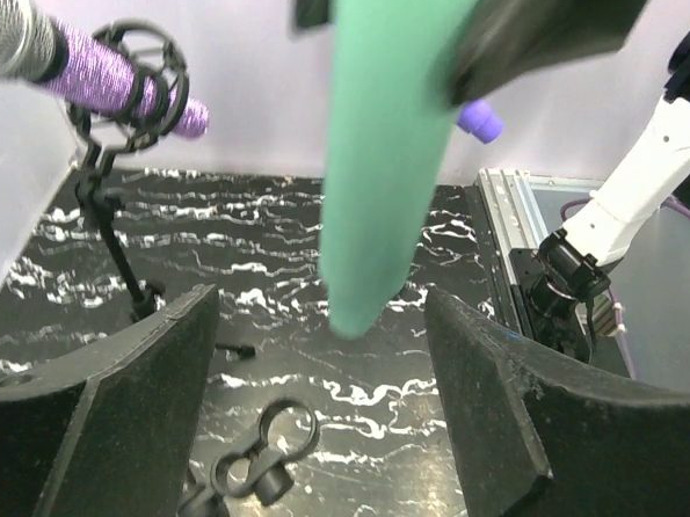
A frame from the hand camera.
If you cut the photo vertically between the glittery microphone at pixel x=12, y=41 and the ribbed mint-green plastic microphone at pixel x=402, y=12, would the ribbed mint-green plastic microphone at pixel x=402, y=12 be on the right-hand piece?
Yes.
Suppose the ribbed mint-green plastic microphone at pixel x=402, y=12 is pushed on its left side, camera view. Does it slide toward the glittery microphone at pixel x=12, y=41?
No.
